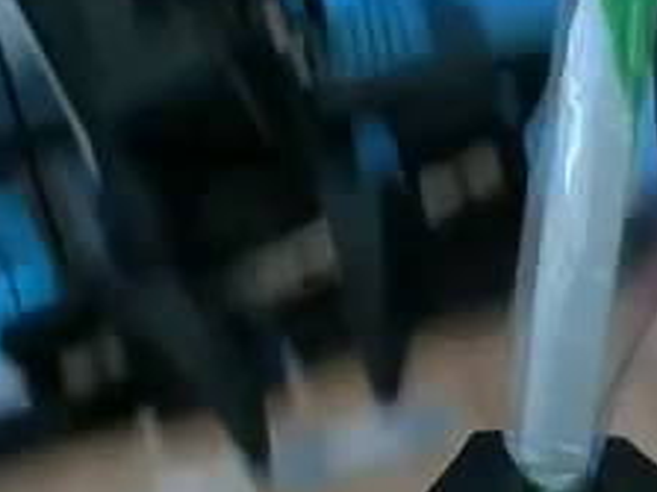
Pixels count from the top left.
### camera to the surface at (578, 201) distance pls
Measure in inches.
3.2 inches

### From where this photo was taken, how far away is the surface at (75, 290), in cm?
33.7 centimetres

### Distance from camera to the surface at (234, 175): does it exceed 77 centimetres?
no

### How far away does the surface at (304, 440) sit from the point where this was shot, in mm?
607 millimetres

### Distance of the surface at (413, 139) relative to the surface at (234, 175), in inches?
2.5 inches

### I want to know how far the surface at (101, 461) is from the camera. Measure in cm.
66.8 centimetres

